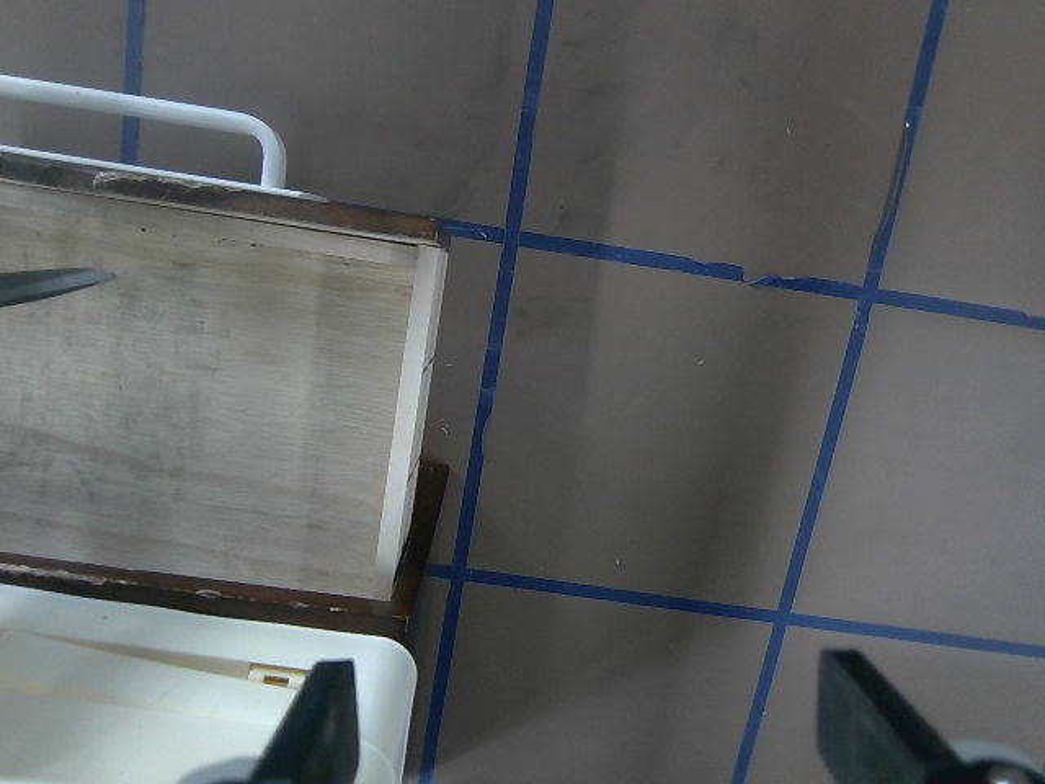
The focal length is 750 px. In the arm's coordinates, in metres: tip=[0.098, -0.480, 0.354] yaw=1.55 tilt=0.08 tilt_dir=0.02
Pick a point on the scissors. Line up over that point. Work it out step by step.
Scissors: pixel (35, 285)
Where the gripper would land: (543, 386)
Error right in the picture ≈ -0.248 m
Error up in the picture ≈ 0.077 m
Picture right, in the arm's axes = (cos(yaw), sin(yaw)) = (cos(1.55), sin(1.55)) = (0.021, 1.000)
Picture up, in the arm's axes = (-sin(yaw), cos(yaw)) = (-1.000, 0.021)
Move = error right · picture right + error up · picture up = -0.248 · (0.021, 1.000) + 0.077 · (-1.000, 0.021) = (-0.082, -0.246) m
Goal = tip + move = (0.098, -0.480) + (-0.082, -0.246) = (0.016, -0.726) m
Distance to move = √((-0.082)² + (-0.246)²) = 0.259 m
Lined up already (within 0.02 m)? 0.259 ≥ 0.02, so no
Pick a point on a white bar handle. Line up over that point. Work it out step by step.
White bar handle: pixel (20, 89)
Where the gripper would land: (543, 386)
Error right in the picture ≈ -0.229 m
Error up in the picture ≈ 0.162 m
Picture right, in the arm's axes = (cos(yaw), sin(yaw)) = (cos(1.55), sin(1.55)) = (0.021, 1.000)
Picture up, in the arm's axes = (-sin(yaw), cos(yaw)) = (-1.000, 0.021)
Move = error right · picture right + error up · picture up = -0.229 · (0.021, 1.000) + 0.162 · (-1.000, 0.021) = (-0.167, -0.226) m
Goal = tip + move = (0.098, -0.480) + (-0.167, -0.226) = (-0.069, -0.706) m
Distance to move = √((-0.167)² + (-0.226)²) = 0.281 m
Lined up already (within 0.02 m)? 0.281 ≥ 0.02, so no
